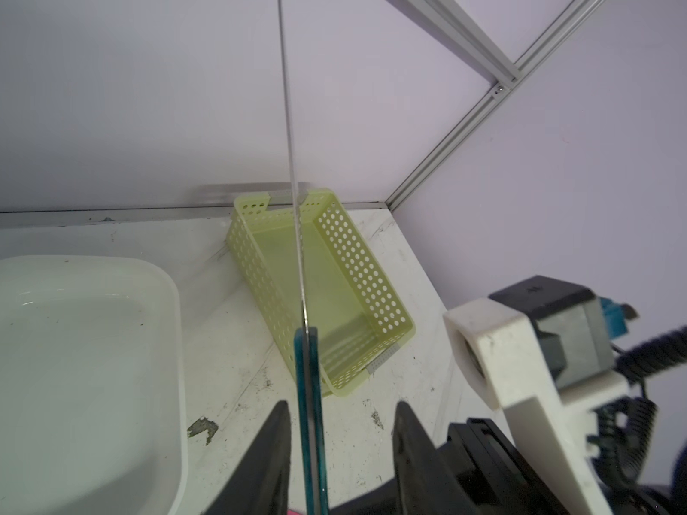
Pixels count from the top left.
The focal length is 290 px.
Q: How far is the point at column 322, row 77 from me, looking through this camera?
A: 0.397 metres.
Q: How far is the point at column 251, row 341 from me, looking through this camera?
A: 0.412 metres.
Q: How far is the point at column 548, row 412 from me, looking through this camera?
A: 0.098 metres.
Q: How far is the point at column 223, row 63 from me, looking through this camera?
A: 0.322 metres.
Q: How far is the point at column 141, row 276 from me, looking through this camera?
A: 0.323 metres.
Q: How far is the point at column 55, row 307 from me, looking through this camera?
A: 0.303 metres.
